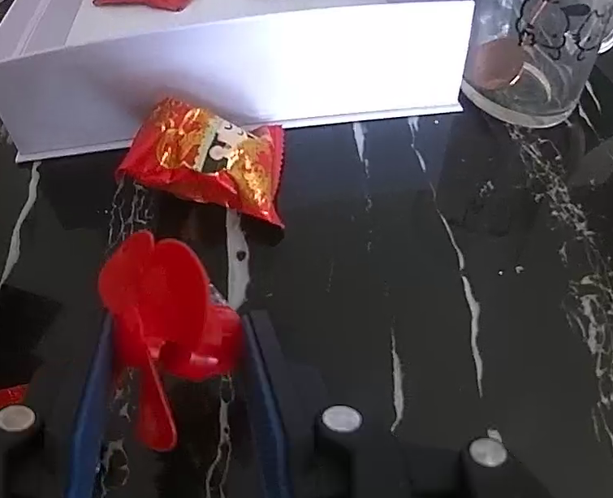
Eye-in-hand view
Is the point at (236, 331) less than 200 mm out from the lens? Answer: Yes
Is the point at (407, 156) less than 110 mm out from the lens? Answer: No
Is the point at (411, 214) less than 100 mm out from the lens? Answer: No
Is the point at (308, 161) less than 90 mm out from the lens? Answer: No
Is the point at (246, 28) less than 400 mm out from the lens? Answer: Yes
Is the point at (98, 131) less than 90 mm out from the lens? Answer: No
